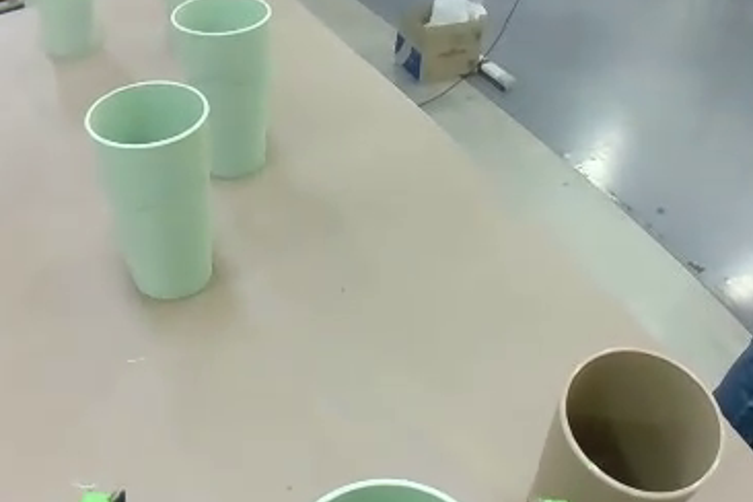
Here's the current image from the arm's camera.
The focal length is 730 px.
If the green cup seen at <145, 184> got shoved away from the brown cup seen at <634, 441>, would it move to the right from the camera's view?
No
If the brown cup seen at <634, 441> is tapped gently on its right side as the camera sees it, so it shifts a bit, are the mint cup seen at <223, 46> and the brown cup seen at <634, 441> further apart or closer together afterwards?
Closer together
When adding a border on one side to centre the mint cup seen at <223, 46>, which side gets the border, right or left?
Left
